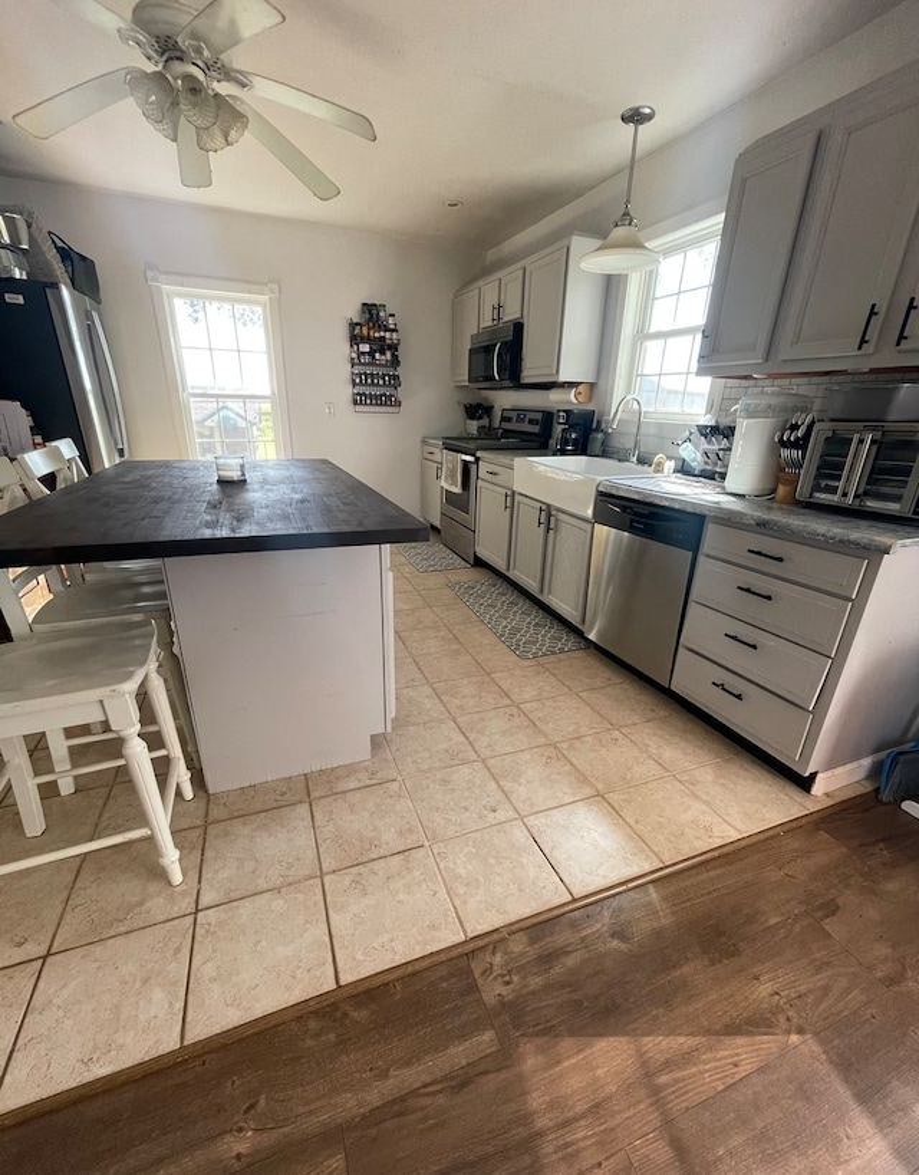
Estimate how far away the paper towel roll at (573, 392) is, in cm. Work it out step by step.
Edges: (547, 393), (592, 393)
Real size: about 32.0 cm
Apparent size = 592 - 547 = 45 px
Focal length: about 490 px
Depth = focal length * real size / apparent size = 490 * 32.0 / 45 = 348.4 cm
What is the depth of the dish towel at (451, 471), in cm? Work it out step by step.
Edges: (451, 451), (451, 492)
Real size: about 34.6 cm
Apparent size = 492 - 451 = 41 px
Depth = focal length * real size / apparent size = 490 * 34.6 / 41 = 413.5 cm
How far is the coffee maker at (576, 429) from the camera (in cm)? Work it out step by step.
Edges: (574, 408), (574, 455)
Real size: about 32.8 cm
Apparent size = 455 - 408 = 47 px
Depth = focal length * real size / apparent size = 490 * 32.8 / 47 = 342.0 cm
